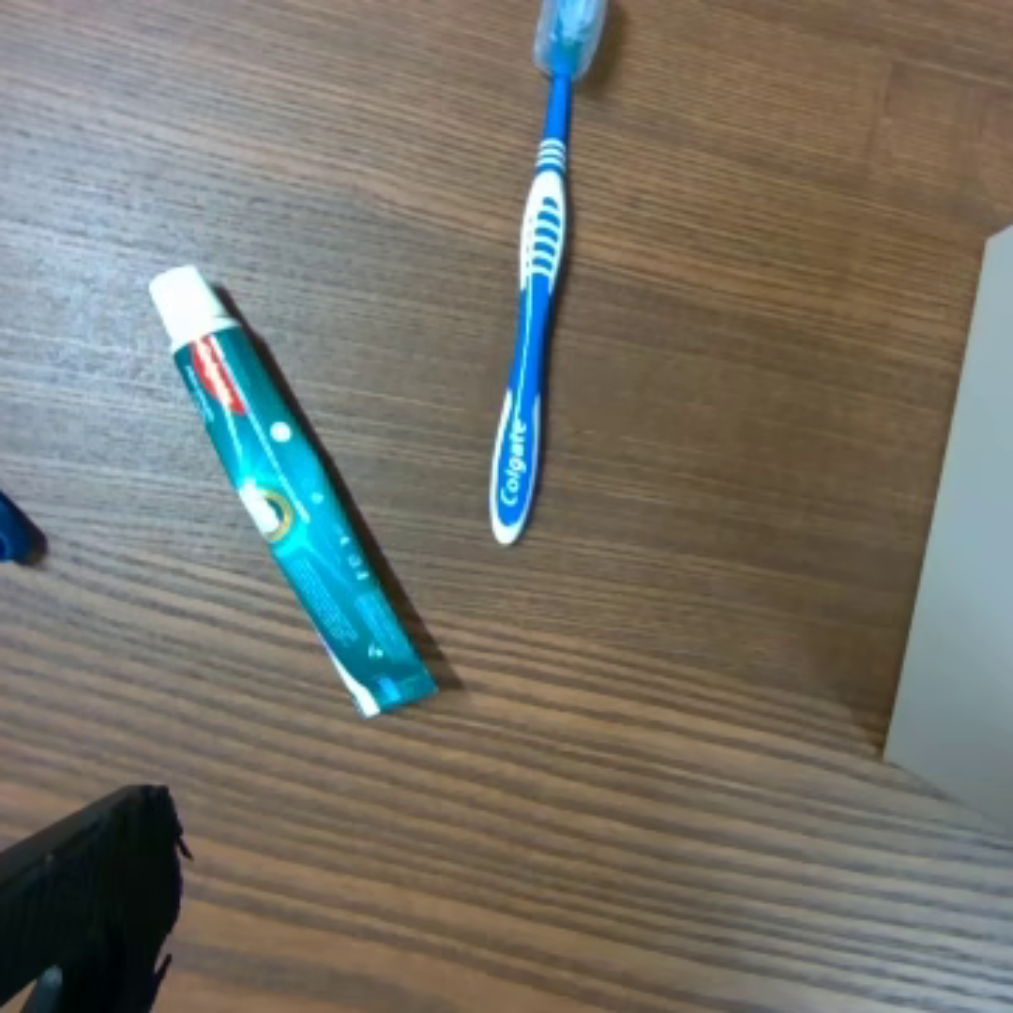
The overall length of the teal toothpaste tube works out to 143 millimeters.
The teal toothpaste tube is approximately 24 millimeters in width.
